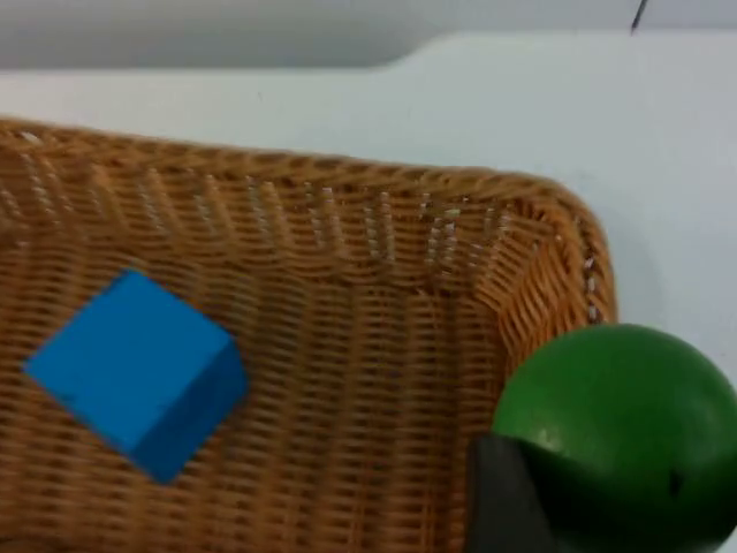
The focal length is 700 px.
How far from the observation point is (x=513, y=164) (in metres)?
0.376

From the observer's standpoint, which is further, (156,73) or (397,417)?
(156,73)

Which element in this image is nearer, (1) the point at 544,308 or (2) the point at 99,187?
(1) the point at 544,308

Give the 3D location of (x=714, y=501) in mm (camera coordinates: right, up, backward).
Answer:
(53, -32, -109)

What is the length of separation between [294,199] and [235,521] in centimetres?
13.1

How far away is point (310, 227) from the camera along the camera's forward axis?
0.999 ft

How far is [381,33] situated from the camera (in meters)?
0.429

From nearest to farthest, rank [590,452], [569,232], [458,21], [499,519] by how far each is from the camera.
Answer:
1. [499,519]
2. [590,452]
3. [569,232]
4. [458,21]

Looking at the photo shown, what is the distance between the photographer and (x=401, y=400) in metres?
0.293

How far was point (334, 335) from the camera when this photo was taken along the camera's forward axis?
12.20 inches

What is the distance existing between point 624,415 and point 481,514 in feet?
0.114

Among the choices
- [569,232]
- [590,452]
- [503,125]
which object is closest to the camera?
[590,452]

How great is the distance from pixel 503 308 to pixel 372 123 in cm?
14.4

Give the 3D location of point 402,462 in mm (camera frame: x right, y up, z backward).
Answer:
(14, -66, -279)

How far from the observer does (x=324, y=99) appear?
40.1cm

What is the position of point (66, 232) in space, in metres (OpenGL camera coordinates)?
(-0.141, 0.030, -0.331)

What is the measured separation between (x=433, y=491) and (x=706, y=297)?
0.164 m

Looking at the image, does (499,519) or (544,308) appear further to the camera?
(544,308)

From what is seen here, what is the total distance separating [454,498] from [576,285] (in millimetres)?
94

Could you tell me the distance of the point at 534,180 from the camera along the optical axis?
28.1 cm

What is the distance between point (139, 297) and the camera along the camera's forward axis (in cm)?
25.6

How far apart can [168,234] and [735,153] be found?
29.6cm

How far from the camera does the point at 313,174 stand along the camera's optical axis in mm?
287
